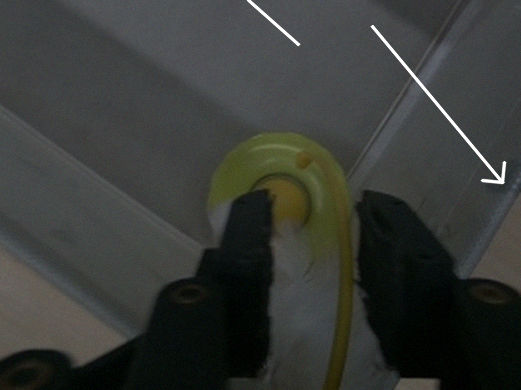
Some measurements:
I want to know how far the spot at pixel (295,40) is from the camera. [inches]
roughly 12.1 inches
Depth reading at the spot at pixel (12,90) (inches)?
roughly 12.2 inches
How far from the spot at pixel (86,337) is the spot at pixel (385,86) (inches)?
roughly 11.0 inches
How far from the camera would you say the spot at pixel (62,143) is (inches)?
roughly 12.2 inches
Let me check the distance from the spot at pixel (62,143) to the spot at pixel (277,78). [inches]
roughly 6.3 inches
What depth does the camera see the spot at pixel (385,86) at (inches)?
roughly 12.0 inches
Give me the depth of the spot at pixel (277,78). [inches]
roughly 12.1 inches
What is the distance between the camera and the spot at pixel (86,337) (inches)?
roughly 12.2 inches
